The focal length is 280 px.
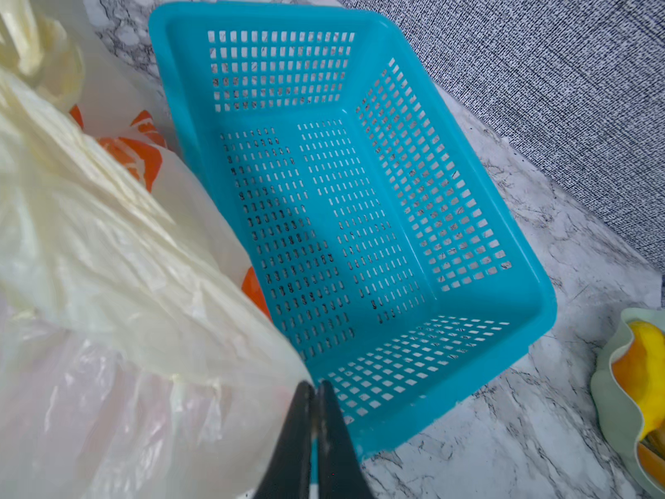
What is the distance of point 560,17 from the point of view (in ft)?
1.259

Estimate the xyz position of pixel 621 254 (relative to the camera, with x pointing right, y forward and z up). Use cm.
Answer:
(49.4, 50.8, -0.7)

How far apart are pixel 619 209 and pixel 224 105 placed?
0.623m

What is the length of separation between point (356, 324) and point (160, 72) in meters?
0.274

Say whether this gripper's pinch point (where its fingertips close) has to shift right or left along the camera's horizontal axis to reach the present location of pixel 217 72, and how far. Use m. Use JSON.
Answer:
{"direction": "left", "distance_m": 0.116}

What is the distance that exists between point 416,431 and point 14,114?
21.8cm

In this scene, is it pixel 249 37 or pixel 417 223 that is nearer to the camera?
pixel 249 37

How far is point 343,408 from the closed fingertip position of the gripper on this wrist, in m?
0.120

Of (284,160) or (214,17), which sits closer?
(214,17)

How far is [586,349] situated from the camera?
1.313 feet

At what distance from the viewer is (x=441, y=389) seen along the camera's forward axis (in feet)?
0.628

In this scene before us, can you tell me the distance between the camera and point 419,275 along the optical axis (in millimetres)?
346

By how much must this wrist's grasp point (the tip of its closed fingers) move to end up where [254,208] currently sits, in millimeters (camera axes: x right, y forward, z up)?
(-83, 212, 92)

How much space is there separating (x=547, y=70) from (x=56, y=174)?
0.567 meters

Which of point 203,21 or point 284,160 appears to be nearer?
point 203,21

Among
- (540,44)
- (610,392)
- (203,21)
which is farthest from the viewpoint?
(540,44)

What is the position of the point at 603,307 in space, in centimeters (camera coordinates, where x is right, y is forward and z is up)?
(40.4, 44.3, -8.0)

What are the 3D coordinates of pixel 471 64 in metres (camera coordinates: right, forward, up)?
(0.225, 0.463, 0.280)

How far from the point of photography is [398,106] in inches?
13.24

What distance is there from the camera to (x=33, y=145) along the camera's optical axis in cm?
6.2

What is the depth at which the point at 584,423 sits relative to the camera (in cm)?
35.5

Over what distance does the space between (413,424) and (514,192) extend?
1.416 ft

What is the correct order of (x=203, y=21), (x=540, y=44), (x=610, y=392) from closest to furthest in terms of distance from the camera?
1. (x=203, y=21)
2. (x=610, y=392)
3. (x=540, y=44)

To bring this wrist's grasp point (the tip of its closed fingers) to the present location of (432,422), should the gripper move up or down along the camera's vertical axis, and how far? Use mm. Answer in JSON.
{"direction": "down", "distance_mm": 53}

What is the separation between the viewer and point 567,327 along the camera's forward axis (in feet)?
1.322

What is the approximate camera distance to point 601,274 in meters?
0.470

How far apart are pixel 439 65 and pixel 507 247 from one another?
0.364 m
